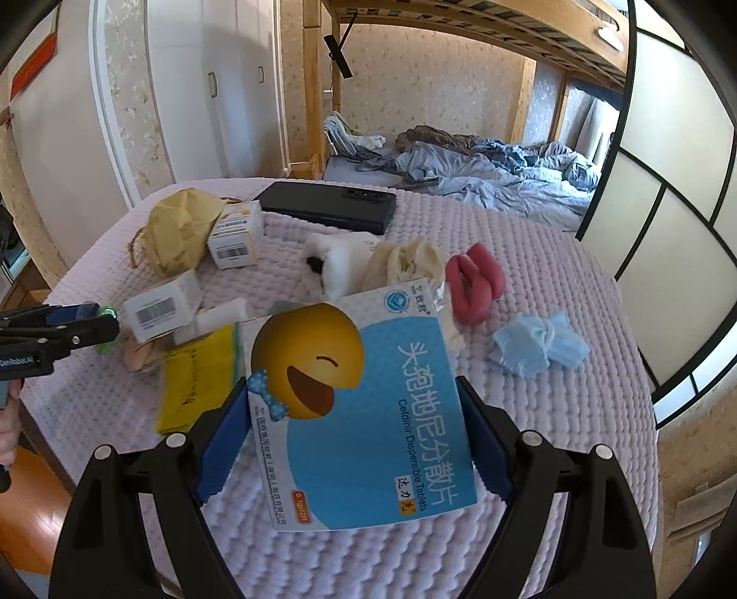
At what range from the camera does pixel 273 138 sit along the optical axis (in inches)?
71.07

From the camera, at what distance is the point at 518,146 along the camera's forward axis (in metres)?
1.596

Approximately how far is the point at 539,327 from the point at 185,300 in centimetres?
21.8

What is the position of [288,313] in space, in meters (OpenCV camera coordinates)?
(-0.025, 0.001, 0.106)

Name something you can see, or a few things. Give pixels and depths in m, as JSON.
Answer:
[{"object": "black phone", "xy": [327, 208], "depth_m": 0.268}, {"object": "blue mask", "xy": [535, 346], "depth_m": 0.145}, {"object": "bunk bed", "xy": [461, 161], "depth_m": 1.304}]

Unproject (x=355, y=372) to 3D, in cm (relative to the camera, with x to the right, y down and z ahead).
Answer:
(0.1, 2.0, 9.5)

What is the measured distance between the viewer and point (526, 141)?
1878 millimetres

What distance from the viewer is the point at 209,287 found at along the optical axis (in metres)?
0.216

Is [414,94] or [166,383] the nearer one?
[166,383]

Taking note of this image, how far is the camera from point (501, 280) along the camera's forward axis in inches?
7.04

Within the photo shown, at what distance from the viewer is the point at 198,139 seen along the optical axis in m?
0.849

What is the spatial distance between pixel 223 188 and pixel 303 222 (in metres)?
0.189

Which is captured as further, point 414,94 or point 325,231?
point 414,94

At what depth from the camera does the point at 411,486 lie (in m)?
0.079

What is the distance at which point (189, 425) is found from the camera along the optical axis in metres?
0.118

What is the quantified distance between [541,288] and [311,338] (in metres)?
0.220

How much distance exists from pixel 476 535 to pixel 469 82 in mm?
2718

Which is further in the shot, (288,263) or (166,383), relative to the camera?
(288,263)
